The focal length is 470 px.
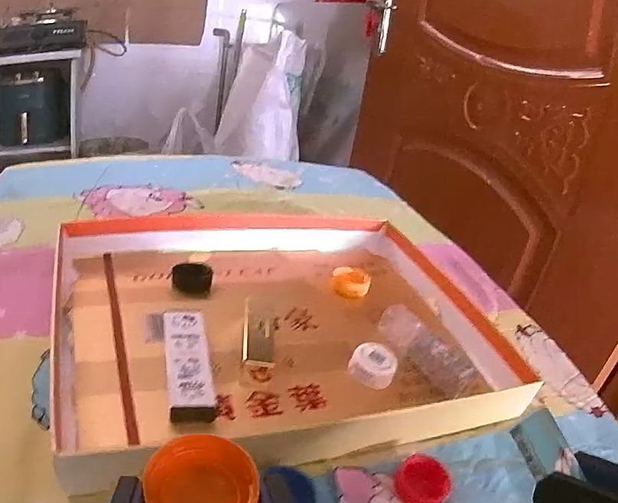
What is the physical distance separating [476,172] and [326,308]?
622 millimetres

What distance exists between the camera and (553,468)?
0.499ft

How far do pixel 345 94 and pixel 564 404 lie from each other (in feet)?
4.98

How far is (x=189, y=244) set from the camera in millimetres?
386

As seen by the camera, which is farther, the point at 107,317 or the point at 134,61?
the point at 134,61

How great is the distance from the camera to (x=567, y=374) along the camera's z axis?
36.9 centimetres

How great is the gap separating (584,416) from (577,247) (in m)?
0.40

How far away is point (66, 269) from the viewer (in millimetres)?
318

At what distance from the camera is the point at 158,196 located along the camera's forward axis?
0.50 metres

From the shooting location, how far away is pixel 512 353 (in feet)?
1.03

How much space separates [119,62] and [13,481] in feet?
6.62

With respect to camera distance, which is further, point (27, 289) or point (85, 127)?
point (85, 127)

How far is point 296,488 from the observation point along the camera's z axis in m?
0.20

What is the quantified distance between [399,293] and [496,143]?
1.757 ft

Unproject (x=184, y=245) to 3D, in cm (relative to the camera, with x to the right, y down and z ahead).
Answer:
(-10.3, -0.6, 38.5)

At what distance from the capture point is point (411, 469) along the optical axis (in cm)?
22.6

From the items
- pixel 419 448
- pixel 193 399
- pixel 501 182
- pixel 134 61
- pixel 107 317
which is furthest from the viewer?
pixel 134 61

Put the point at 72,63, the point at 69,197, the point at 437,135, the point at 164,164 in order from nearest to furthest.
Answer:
1. the point at 69,197
2. the point at 164,164
3. the point at 437,135
4. the point at 72,63

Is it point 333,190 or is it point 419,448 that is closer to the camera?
point 419,448

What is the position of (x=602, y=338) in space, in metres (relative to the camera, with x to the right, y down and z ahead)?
(0.444, 0.093, 0.595)

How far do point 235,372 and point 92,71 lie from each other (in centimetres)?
193.6

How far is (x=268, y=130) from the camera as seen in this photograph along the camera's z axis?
151.1cm

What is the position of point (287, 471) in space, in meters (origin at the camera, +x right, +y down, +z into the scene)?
(-0.008, 0.101, 0.202)
